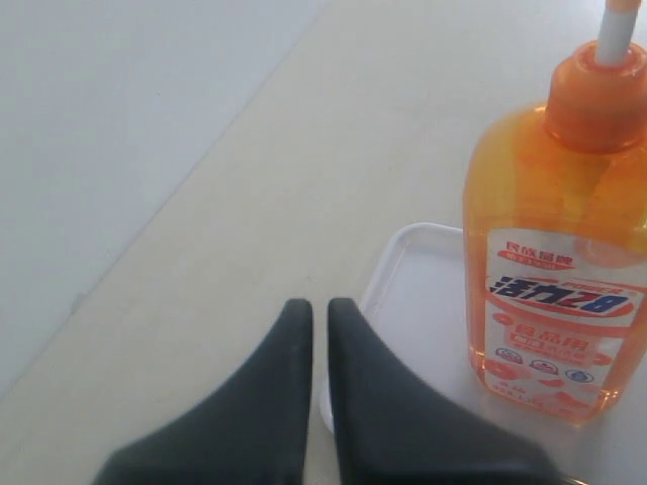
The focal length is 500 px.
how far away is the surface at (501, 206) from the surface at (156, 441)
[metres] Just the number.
0.178
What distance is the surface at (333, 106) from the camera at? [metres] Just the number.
0.601
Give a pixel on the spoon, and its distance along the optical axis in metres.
not in the image
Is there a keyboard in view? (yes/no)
no
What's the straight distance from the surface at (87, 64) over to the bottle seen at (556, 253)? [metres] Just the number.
0.428
